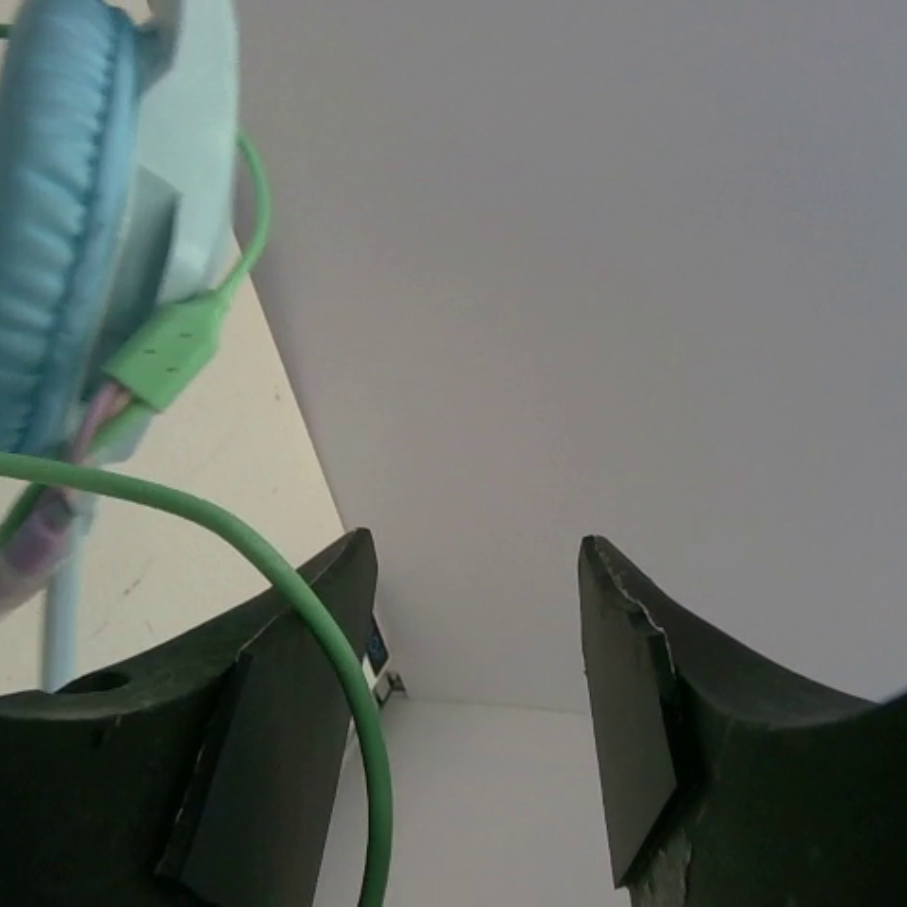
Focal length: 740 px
If the headphones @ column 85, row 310 were pushed to the left in the image, would it end up nearer the photo's centre? no
Is 'go left' good advice for getting the gripper to the earcup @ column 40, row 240, judging by the camera view? yes
